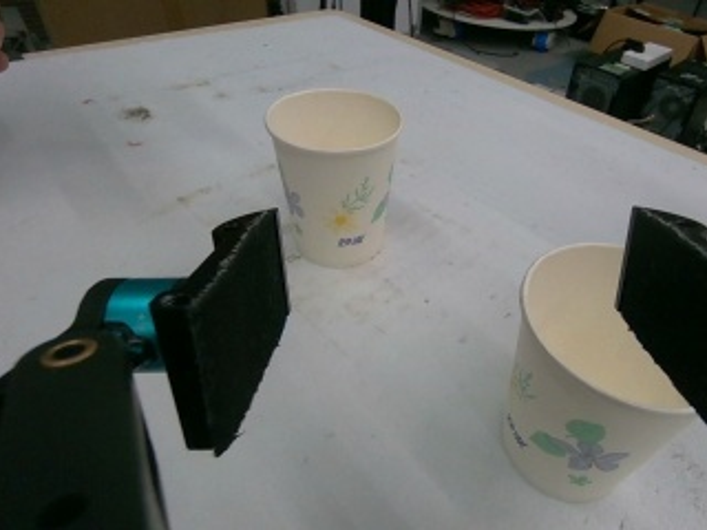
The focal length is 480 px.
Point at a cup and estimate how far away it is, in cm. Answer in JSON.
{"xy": [332, 126], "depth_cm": 27.6}
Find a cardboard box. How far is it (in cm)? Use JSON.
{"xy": [699, 38], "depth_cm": 218.3}
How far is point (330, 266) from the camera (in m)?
0.278
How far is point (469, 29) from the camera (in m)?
2.896
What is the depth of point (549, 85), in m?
2.360
